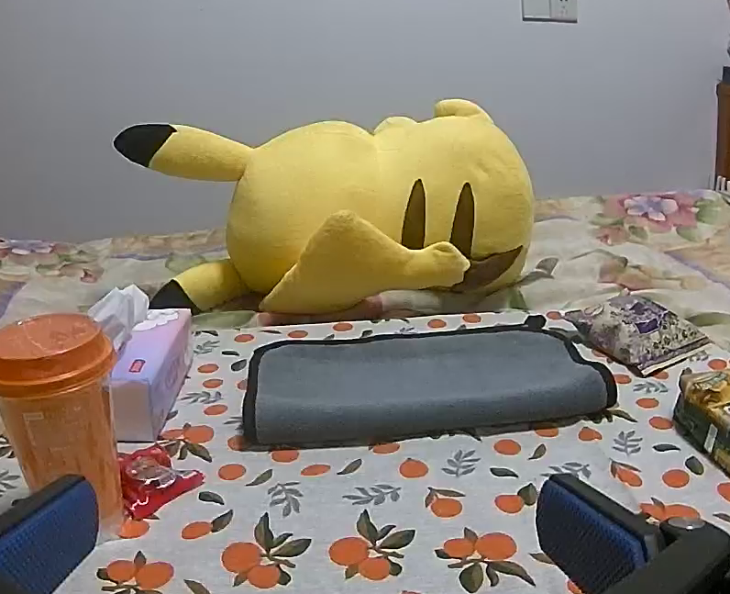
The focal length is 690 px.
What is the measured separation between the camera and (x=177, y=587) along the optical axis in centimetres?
35.8

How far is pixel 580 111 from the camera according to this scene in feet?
6.263

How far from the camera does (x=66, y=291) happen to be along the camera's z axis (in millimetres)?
908

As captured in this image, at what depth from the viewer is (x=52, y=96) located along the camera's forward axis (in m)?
1.720

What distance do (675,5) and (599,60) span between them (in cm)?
33.7

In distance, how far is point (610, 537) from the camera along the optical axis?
0.112 meters

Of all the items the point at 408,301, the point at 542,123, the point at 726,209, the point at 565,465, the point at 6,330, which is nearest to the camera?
the point at 6,330

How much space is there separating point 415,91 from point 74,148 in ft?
3.198

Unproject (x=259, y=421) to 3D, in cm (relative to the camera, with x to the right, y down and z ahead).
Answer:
(-7.9, 9.4, 50.4)

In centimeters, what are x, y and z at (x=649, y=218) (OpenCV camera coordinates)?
(51.4, -14.4, 115.1)

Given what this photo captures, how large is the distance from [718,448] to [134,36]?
173.6cm

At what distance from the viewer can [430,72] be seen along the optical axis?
1.833m

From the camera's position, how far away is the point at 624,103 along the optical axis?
6.274ft

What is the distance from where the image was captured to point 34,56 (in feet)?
5.488

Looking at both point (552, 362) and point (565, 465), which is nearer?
point (565, 465)

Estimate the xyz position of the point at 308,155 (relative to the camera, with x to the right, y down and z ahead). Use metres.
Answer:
(-0.067, -0.171, 0.812)

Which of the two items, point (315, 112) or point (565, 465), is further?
point (315, 112)

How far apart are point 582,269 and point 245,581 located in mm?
730

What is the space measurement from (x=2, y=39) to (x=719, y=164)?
87.62 inches

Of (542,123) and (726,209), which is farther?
(542,123)

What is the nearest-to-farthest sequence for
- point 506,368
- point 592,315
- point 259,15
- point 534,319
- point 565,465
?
point 565,465 < point 506,368 < point 592,315 < point 534,319 < point 259,15

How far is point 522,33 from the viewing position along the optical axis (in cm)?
181.8

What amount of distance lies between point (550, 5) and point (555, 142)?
0.408 m
